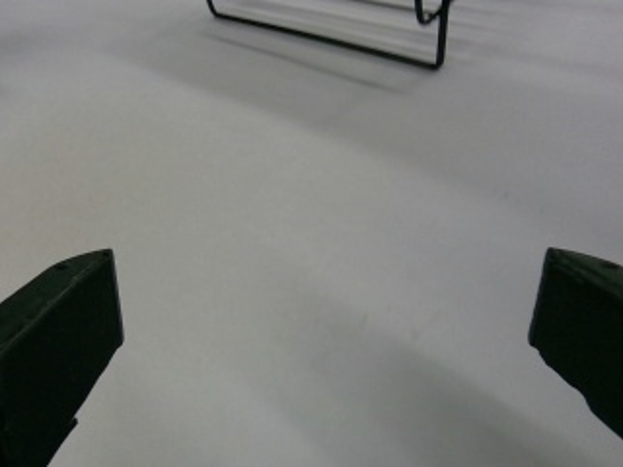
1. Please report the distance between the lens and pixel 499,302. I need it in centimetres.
around 15.4 centimetres
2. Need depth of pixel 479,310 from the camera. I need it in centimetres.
around 15.4 centimetres
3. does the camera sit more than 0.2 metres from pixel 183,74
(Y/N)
Y
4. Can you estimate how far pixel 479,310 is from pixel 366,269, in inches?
around 1.7 inches
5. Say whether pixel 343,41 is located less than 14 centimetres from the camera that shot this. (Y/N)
N
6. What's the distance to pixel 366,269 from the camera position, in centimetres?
around 17.1 centimetres
